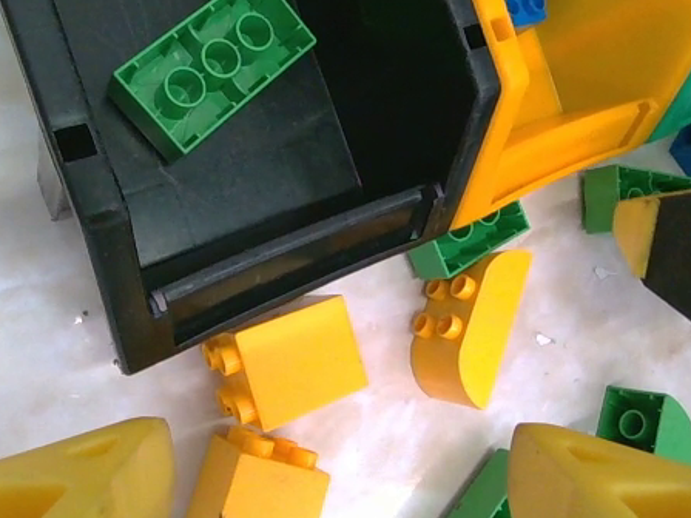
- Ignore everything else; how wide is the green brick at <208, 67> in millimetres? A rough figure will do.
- 32 millimetres.
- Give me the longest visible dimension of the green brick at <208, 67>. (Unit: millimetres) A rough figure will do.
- 65 millimetres.
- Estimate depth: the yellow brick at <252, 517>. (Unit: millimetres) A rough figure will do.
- 178 millimetres.
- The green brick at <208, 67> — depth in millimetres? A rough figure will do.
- 193 millimetres.
